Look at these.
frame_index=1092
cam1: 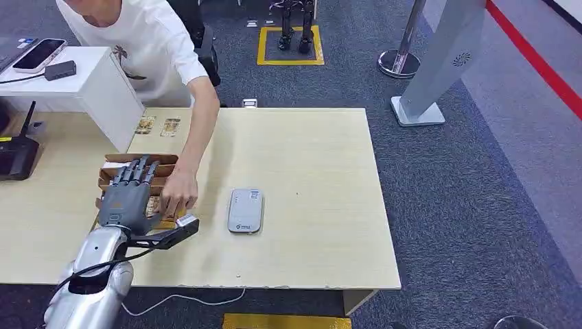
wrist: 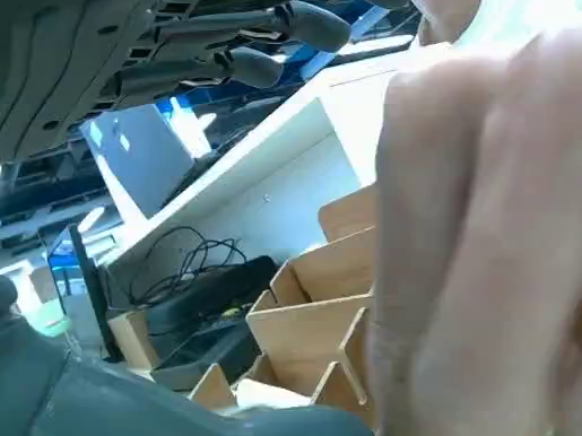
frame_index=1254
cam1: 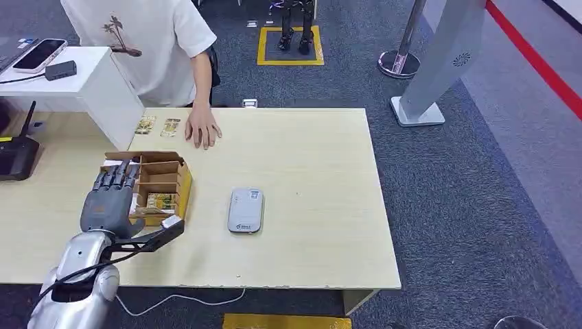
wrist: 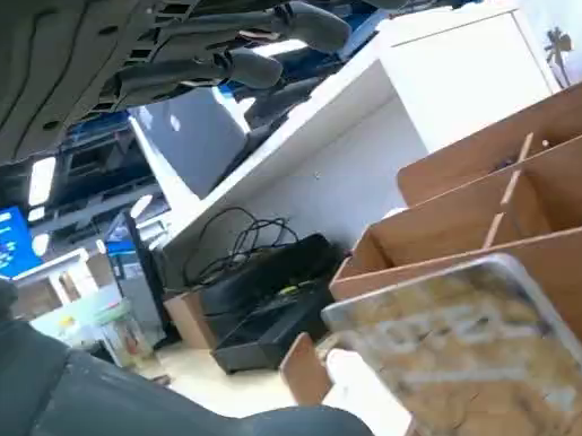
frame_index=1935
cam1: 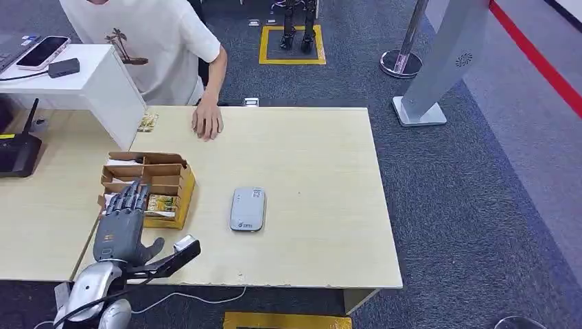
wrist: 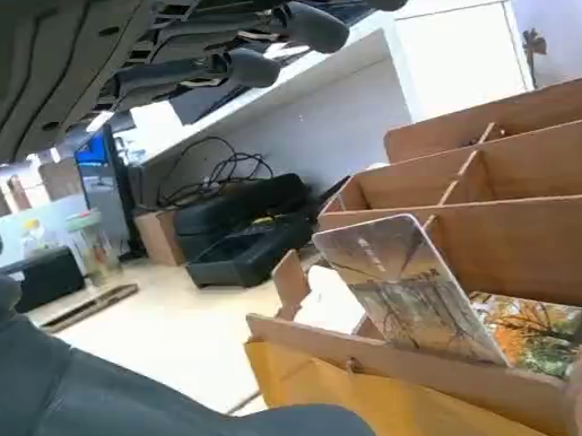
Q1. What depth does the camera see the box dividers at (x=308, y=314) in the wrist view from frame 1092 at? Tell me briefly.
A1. Roughly 23 centimetres from the viewpoint.

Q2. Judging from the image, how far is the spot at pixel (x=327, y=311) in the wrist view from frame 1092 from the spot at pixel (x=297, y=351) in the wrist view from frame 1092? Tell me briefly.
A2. It's about 4 centimetres.

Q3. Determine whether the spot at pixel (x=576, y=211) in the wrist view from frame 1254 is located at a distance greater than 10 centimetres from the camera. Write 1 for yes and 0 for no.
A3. 1

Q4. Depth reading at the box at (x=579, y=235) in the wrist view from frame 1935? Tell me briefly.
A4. The depth is 17 centimetres.

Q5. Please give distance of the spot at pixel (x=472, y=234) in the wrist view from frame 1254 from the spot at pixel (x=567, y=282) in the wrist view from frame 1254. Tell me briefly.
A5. ~8 centimetres

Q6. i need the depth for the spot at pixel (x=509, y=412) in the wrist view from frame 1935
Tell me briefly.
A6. Its depth is about 13 centimetres.

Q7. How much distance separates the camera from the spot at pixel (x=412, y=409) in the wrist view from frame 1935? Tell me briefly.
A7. Somewhere near 17 centimetres.

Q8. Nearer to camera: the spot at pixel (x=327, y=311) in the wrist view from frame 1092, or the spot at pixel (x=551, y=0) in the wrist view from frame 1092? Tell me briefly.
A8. That would be the spot at pixel (x=327, y=311) in the wrist view from frame 1092.

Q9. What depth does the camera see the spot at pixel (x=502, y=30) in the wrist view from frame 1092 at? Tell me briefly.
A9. That's 70 centimetres.

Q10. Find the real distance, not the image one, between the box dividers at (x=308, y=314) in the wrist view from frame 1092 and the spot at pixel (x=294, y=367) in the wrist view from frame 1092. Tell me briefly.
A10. The distance is about 4 centimetres.

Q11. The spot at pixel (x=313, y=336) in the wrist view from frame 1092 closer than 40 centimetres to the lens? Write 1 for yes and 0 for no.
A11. 1

